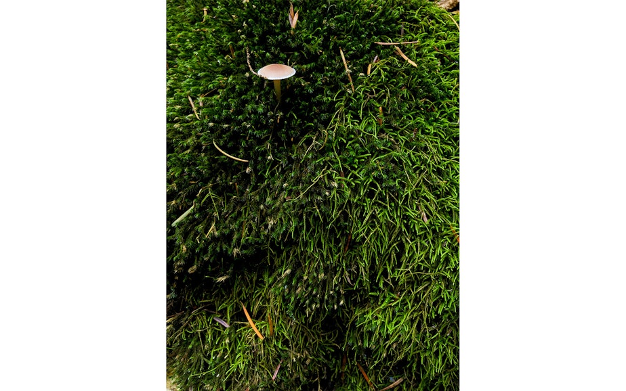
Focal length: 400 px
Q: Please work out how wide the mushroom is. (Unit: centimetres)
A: 1.4
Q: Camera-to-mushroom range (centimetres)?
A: 16.2
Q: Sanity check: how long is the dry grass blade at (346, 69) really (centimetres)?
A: 2.0
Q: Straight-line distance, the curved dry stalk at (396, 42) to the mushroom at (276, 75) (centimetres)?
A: 5.8
